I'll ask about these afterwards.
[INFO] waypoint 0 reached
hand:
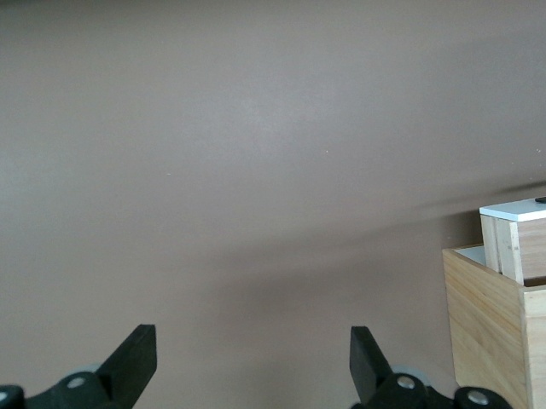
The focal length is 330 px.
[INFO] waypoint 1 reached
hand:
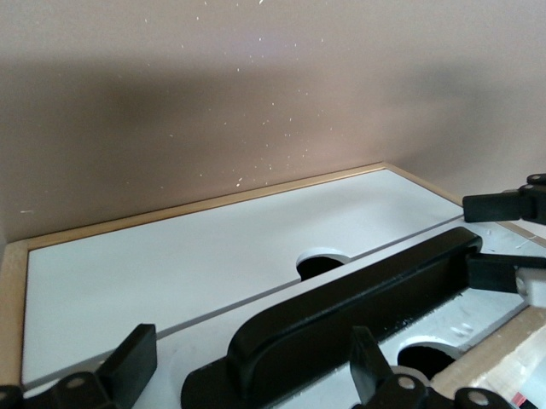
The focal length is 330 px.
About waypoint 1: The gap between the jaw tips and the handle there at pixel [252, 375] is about three centimetres.
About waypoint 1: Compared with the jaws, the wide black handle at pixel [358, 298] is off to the right.
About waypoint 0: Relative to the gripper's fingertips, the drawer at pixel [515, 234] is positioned thirty-one centimetres to the right, one centimetre up and twenty-four centimetres forward.
